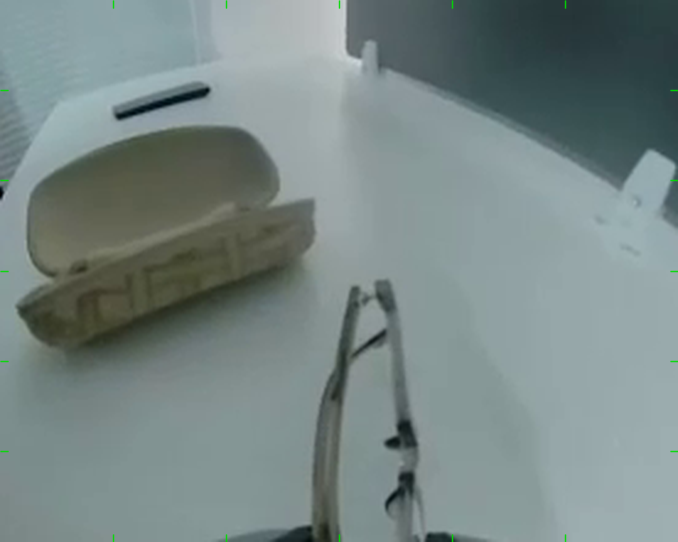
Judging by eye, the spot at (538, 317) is twenty centimetres from the camera.
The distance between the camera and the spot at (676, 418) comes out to fourteen centimetres.
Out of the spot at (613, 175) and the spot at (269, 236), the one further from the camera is the spot at (613, 175).
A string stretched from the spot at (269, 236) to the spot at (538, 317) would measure sixteen centimetres.
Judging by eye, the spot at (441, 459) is fourteen centimetres from the camera.
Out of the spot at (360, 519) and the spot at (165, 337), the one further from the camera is the spot at (165, 337).
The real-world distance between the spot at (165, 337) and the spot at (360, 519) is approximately fourteen centimetres.
